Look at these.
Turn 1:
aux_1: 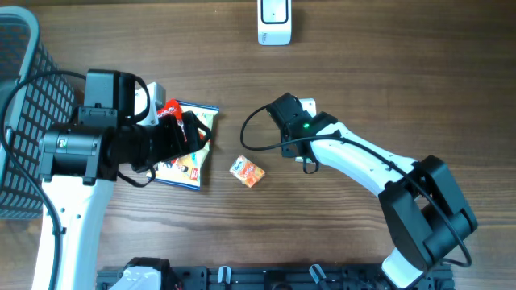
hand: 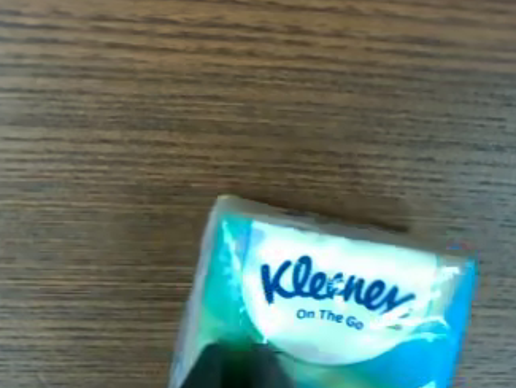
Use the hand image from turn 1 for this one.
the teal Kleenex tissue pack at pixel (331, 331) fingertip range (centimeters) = 1.9
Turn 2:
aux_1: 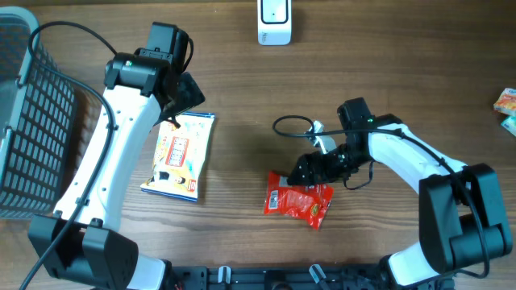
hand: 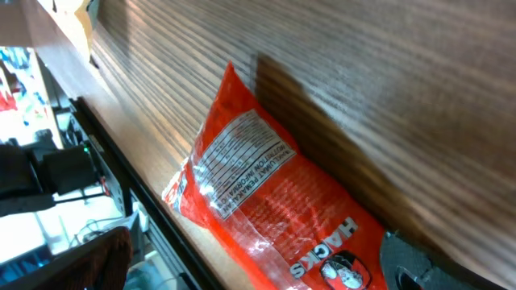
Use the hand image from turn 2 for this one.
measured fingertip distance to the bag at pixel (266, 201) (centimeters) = 1.9
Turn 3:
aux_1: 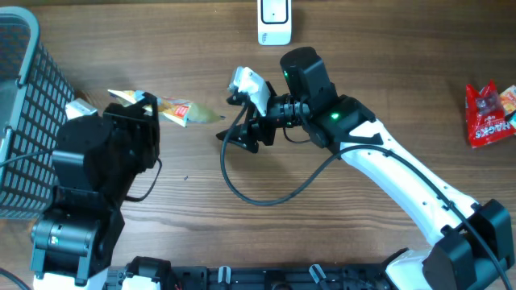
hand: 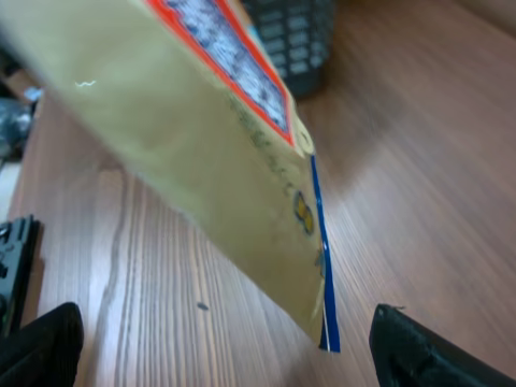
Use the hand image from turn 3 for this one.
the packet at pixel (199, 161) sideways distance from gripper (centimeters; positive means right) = -0.8
